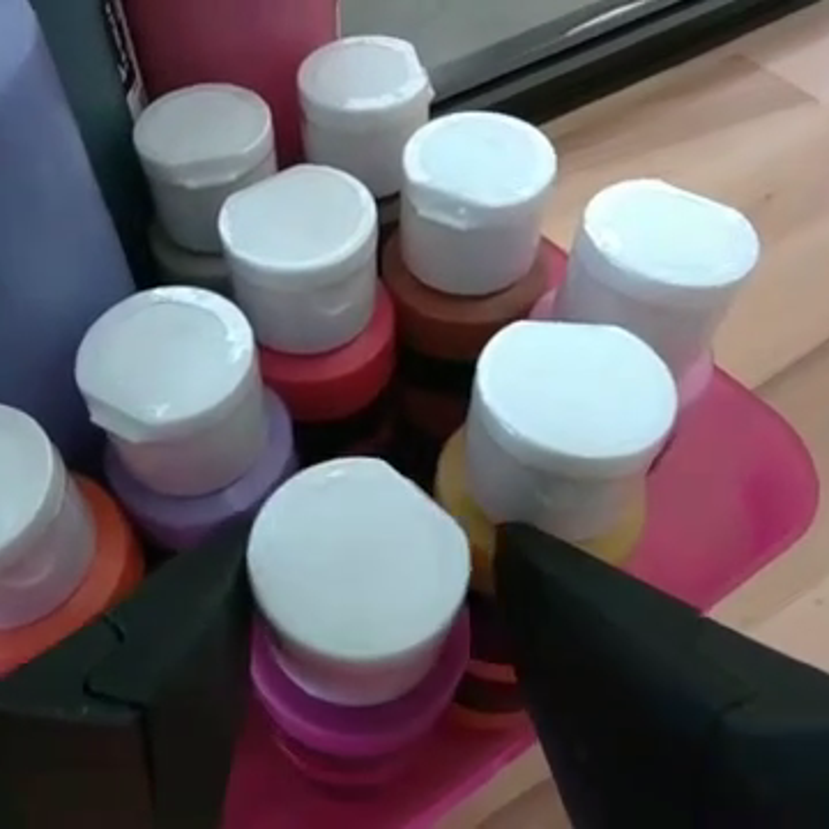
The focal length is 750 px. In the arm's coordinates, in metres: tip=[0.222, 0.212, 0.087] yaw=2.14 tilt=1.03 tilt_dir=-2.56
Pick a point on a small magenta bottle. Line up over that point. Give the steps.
Small magenta bottle: pixel (355, 671)
Spot straight below the gripper: (379, 551)
Gap right in the picture ≈ -0.005 m
Gap up in the picture ≈ -0.022 m
Picture right, in the arm's axes = (cos(yaw), sin(yaw)) = (cos(2.14), sin(2.14)) = (-0.539, 0.842)
Picture up, in the arm's axes = (-sin(yaw), cos(yaw)) = (-0.842, -0.539)
Move = gap right × picture right + gap up × picture up = -0.005 × (-0.539, 0.842) + (-0.022) × (-0.842, -0.539) = (0.021, 0.008) m
New position = tip + move = (0.222, 0.212) + (0.021, 0.008) = (0.243, 0.220) m
Distance to move = √(0.021² + 0.008²) = 0.022 m
Lined up already (within 0.02 m)? 0.022 ≥ 0.02, so no
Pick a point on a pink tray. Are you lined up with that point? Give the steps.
Pink tray: pixel (747, 489)
Spot straight below the gripper: (379, 551)
Gap right in the picture ≈ 0.070 m
Gap up in the picture ≈ 0.022 m
Picture right, in the arm's axes = (cos(yaw), sin(yaw)) = (cos(2.14), sin(2.14)) = (-0.539, 0.842)
Picture up, in the arm's axes = (-sin(yaw), cos(yaw)) = (-0.842, -0.539)
Move = gap right × picture right + gap up × picture up = 0.070 × (-0.539, 0.842) + 0.022 × (-0.842, -0.539) = (-0.056, 0.047) m
New position = tip + move = (0.222, 0.212) + (-0.056, 0.047) = (0.166, 0.259) m
Distance to move = √((-0.056)² + 0.047²) = 0.073 m
Lined up (within 0.02 m)? 0.073 ≥ 0.02, so no
